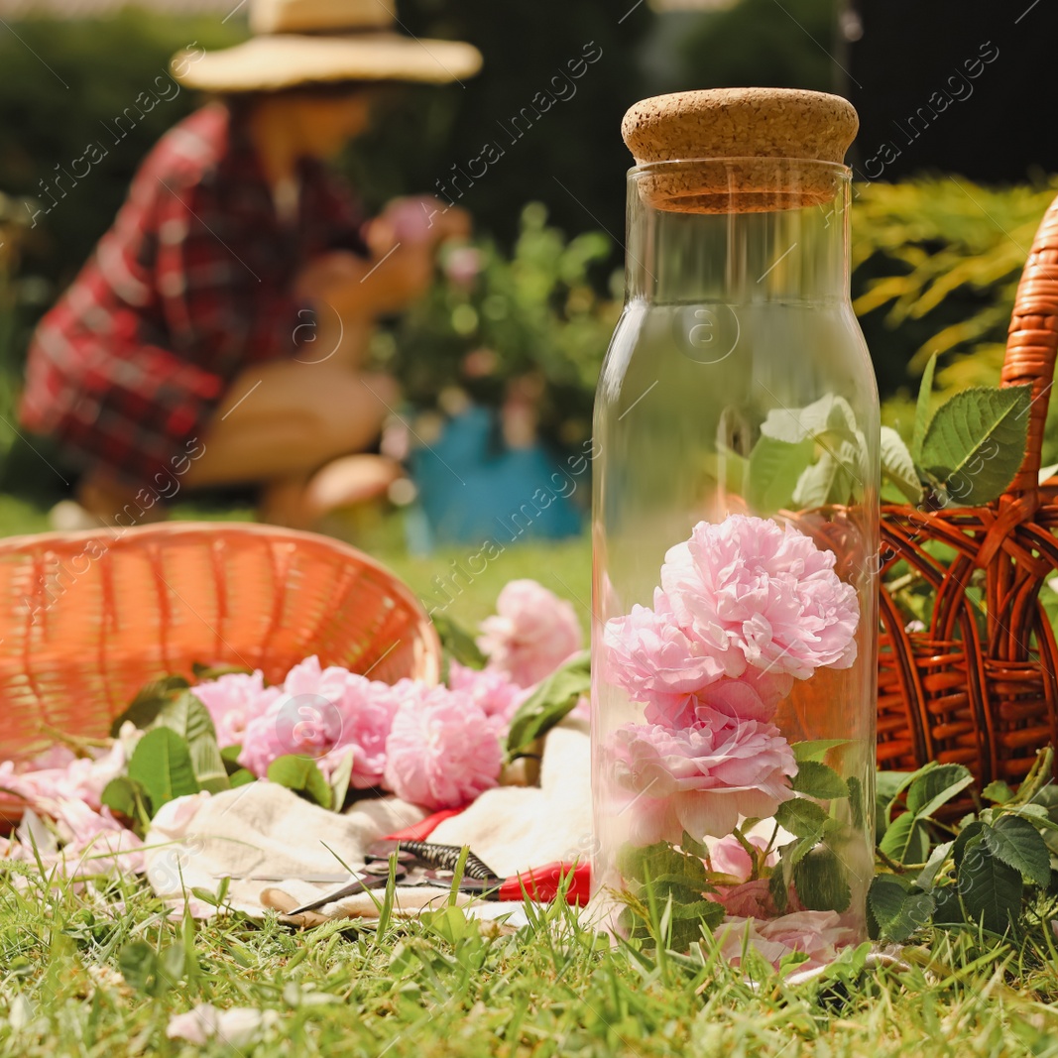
Query: Say the depth of the orange wicker basket at 92,643. Give it in cm. Leave out the unit.
Result: 92.4
Query: Please report the distance between the lens and the cork stopper at 743,148. Give it in cm. Leave out the unit.
Result: 62.7
Query: What is the distance between the camera and point 738,308, in cm? Leave out the unit.
Result: 64.4
Query: I need the actual distance from the cork stopper at 743,148 to the orange wicker basket at 92,643, not the on-screen one. Give it in cm. Leave out the unit.
Result: 43.1
Query: i need the depth for point 50,705
Give it in cm. Leave out the unit.
Result: 89.8
Query: Depth of point 266,585 from the viewer, in cm? Leave out the unit.
Result: 94.1
Query: At what distance from the camera does point 108,572 appear, in cm? Leave out the unit.
Result: 93.1
